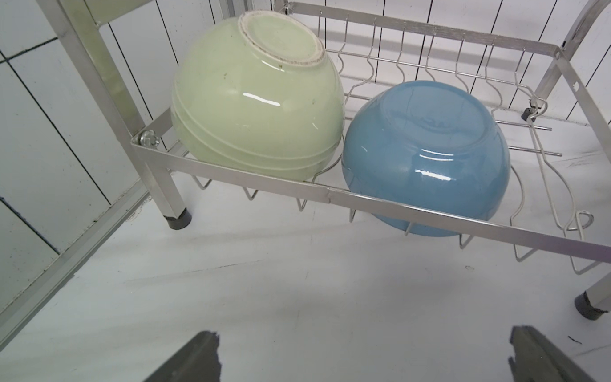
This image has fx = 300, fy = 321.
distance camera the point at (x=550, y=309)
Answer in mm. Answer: 183mm.
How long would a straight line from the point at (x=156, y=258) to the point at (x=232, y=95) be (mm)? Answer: 132mm.
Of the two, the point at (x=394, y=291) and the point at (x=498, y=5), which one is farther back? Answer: The point at (x=498, y=5).
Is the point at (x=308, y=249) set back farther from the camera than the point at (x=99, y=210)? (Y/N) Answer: N.
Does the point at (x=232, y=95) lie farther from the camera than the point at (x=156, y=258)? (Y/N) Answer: N.
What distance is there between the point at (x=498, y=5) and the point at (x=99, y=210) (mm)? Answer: 446mm.
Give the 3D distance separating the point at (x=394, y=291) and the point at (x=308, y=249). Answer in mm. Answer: 66mm.
